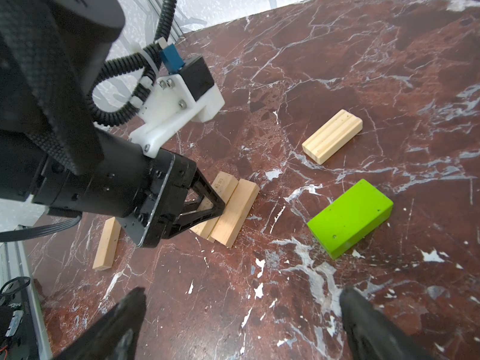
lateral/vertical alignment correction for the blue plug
Left by 54 millimeters; up by 97 millimeters
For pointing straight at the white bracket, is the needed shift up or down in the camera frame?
Up
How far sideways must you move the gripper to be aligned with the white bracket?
Left by 59 millimeters
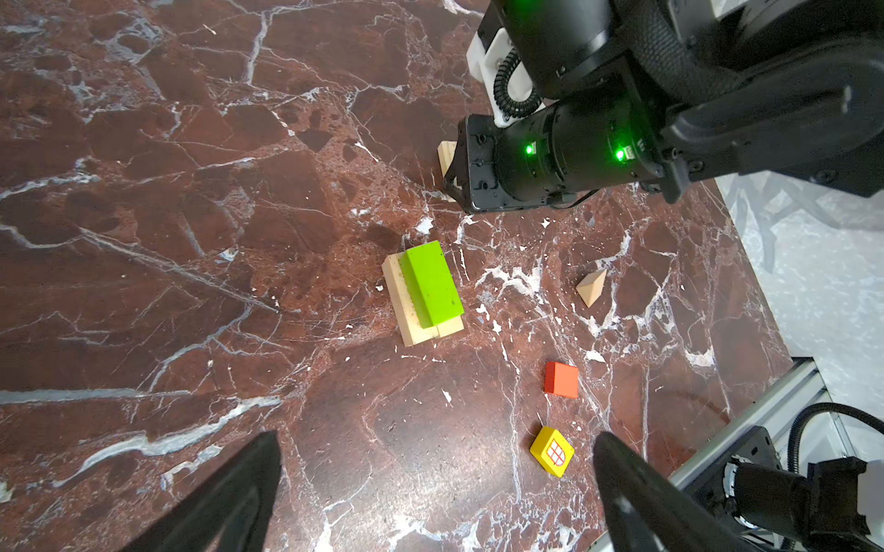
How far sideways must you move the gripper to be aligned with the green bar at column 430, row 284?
Left by 5 millimeters
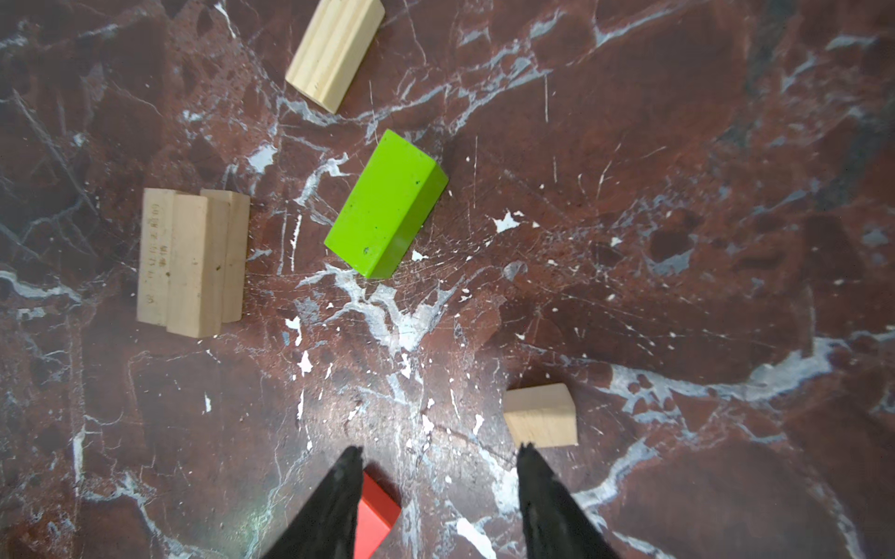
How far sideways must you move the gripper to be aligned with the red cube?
Left by 30 millimeters
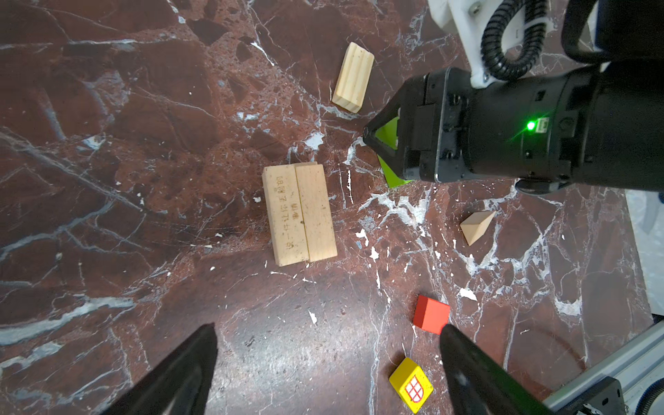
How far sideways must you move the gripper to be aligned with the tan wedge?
Right by 169 millimeters
